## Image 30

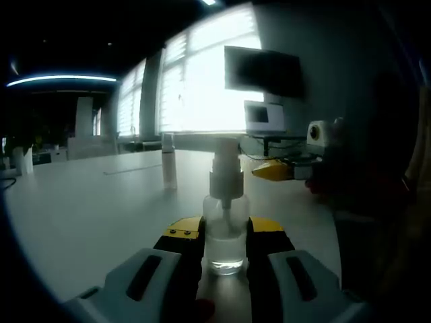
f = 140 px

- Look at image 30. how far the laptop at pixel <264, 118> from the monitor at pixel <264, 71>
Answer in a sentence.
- The distance is about 0.35 metres.
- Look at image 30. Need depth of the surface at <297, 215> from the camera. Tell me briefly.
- Looks like 0.18 metres.
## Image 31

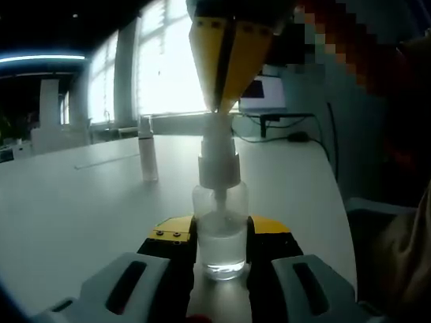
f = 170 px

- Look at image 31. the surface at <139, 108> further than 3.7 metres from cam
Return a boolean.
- false
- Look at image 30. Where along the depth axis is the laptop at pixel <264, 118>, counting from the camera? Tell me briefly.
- Roughly 0.95 metres.
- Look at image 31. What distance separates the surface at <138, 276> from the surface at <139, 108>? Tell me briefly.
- 2.28 metres
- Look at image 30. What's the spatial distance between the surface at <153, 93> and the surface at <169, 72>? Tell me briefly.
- approx 0.51 metres
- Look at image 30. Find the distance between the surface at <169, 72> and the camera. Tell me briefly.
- About 1.96 metres from the camera.
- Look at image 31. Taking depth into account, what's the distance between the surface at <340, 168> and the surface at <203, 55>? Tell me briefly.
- Around 1.18 metres.
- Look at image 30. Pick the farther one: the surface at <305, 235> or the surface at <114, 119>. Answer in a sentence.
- The surface at <114, 119> is more distant.
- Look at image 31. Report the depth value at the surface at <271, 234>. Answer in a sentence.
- It's roughly 0.08 metres from the lens.
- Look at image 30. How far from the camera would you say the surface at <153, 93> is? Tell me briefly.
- Around 2.21 metres.
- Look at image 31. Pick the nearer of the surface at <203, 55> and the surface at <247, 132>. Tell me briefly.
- the surface at <203, 55>
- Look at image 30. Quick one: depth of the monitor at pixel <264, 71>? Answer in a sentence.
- I'd say 0.85 metres.
